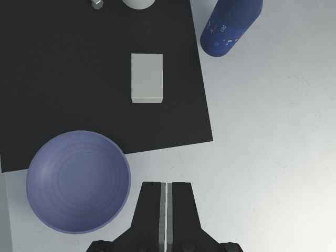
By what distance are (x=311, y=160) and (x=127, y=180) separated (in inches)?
11.83

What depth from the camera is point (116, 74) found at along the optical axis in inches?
14.11

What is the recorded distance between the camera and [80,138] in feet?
1.056

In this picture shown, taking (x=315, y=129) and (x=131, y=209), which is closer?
(x=131, y=209)

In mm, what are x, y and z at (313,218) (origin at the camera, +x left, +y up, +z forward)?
(-234, -149, 367)

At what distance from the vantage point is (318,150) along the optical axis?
1.246 ft

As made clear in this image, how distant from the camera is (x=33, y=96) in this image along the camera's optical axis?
0.342m

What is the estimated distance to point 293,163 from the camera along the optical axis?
14.68 inches

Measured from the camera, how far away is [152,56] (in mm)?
331

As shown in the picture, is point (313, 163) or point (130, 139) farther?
point (313, 163)

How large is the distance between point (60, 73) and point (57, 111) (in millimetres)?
59

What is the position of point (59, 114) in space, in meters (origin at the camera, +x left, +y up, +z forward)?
(0.163, 0.017, 0.343)

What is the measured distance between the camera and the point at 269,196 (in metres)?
0.363

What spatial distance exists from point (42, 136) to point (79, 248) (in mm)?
171

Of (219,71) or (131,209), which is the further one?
(219,71)

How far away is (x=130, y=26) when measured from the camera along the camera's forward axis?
0.369 meters

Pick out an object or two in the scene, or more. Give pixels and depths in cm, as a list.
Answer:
- block (146, 78): 32.6 cm
- bottle (228, 24): 28.8 cm
- bowl (78, 182): 33.2 cm

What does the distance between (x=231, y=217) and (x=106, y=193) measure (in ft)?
0.638
